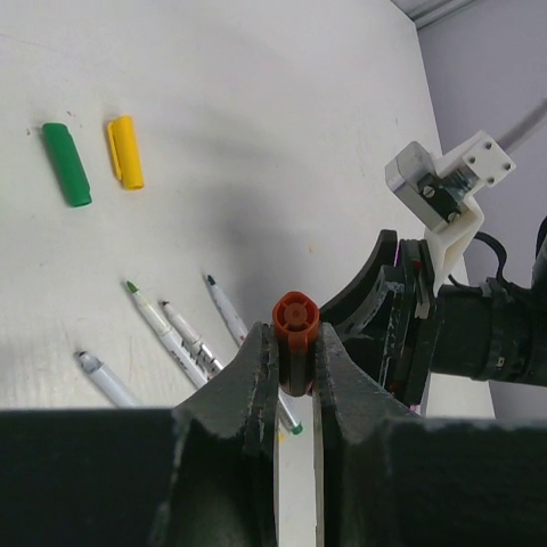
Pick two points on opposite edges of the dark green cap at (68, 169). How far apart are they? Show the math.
True size: about 4.2 cm
Endpoints: (52, 123), (81, 205)
Size in pixels = sqrt((81 - 52)^2 + (205 - 123)^2) = 87 px
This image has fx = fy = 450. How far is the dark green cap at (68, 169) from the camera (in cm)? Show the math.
Depth = focal length * true size / size in pixels = 450 * 4.2 / 87 = 21.7 cm
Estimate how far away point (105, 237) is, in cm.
24.2
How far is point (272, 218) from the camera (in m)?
0.359
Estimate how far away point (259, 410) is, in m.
0.078
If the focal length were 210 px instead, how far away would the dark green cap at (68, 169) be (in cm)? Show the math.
Depth = focal length * true size / size in pixels = 210 * 4.2 / 87 = 10.1 cm
